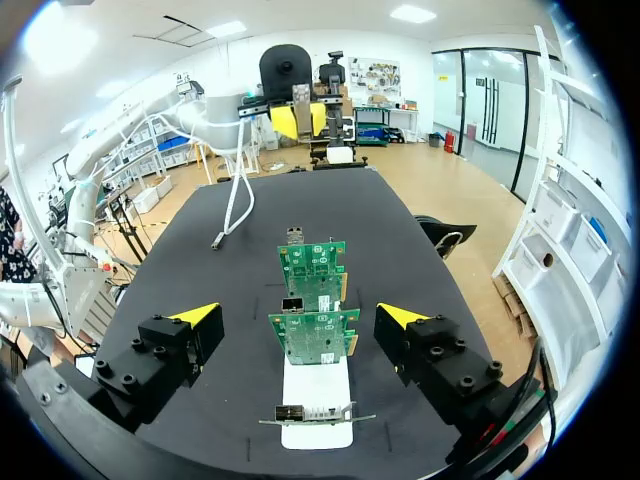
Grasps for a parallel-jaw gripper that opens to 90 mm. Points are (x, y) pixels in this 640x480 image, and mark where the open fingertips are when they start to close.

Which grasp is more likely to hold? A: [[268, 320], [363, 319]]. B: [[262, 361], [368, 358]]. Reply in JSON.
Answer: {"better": "A", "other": "misses"}

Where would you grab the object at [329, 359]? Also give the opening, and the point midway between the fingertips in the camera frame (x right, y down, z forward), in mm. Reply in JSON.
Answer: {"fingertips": [[265, 333], [360, 312]], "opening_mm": 79, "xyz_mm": [6, 72, 157]}

